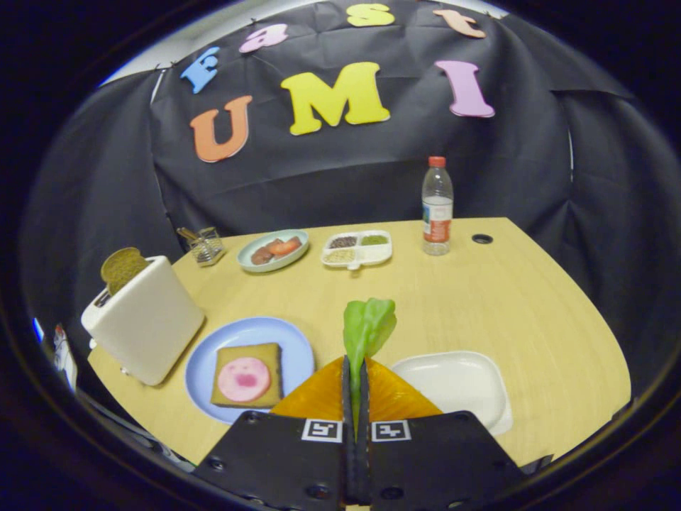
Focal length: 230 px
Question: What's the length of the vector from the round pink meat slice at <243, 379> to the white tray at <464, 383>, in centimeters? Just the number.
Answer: 26.1

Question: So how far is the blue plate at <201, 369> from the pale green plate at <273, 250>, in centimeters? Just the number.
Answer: 40.7

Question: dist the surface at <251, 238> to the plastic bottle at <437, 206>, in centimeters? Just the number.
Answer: 64.4

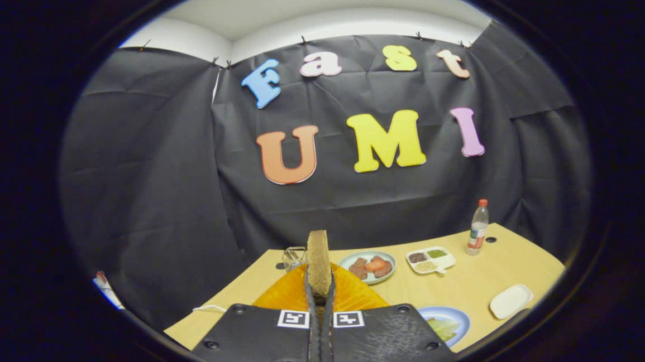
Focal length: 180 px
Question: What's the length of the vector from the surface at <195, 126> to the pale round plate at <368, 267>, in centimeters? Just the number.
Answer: 113.6

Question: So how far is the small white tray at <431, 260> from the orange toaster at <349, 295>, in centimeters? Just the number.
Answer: 58.4

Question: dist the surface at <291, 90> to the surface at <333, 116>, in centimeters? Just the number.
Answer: 32.1

